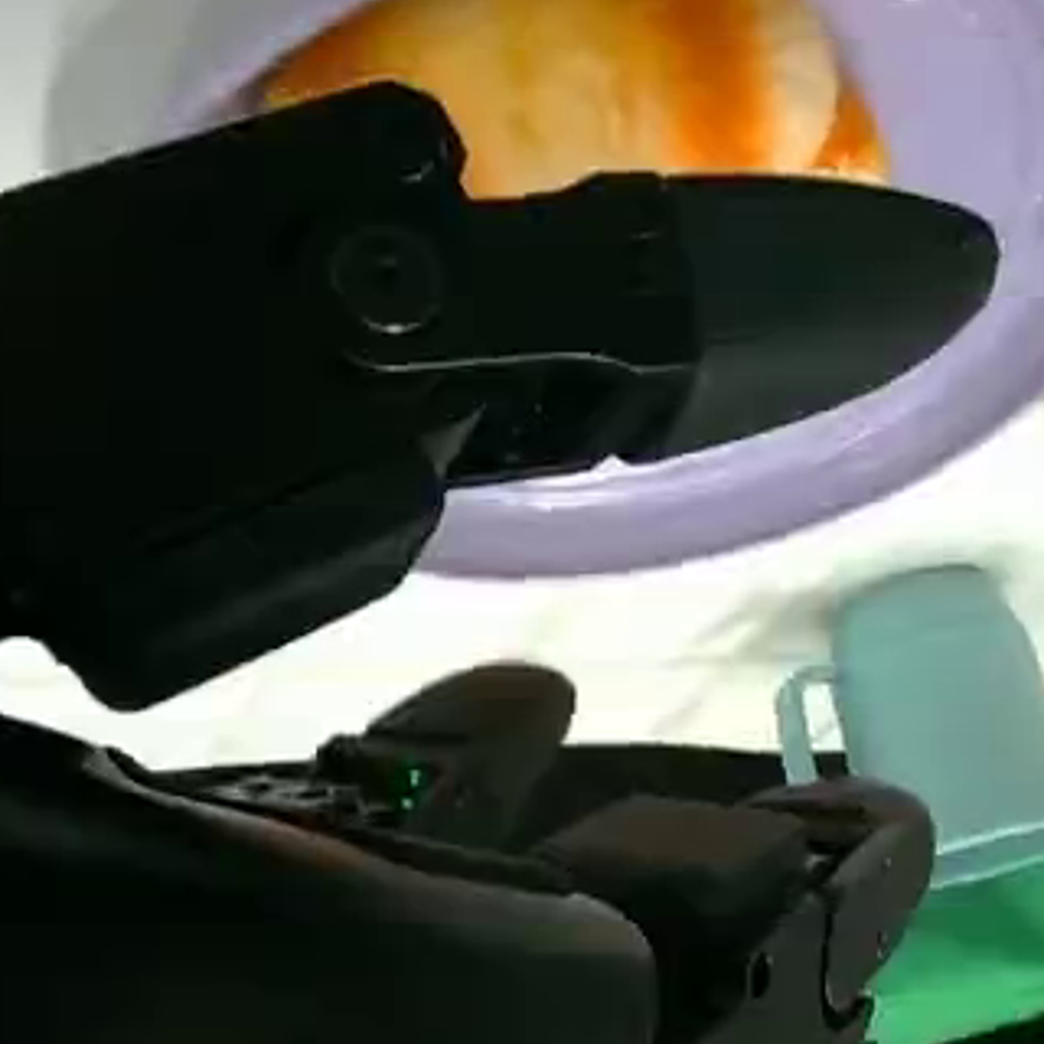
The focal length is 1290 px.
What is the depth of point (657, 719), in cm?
53.2
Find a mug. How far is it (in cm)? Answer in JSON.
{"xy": [937, 693], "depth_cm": 43.3}
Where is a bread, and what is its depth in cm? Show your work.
Location: (585, 53)
Edges: (268, 76), (831, 50)
Size in pixels = √((831 - 268)² + (76 - 50)²) = 564 px
True size ≈ 8.3 cm
Distance = focal length × true size / size in pixels = 1290 × 8.3 / 564 = 19.0 cm
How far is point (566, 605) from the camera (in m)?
0.412
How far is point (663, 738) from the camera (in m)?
0.557
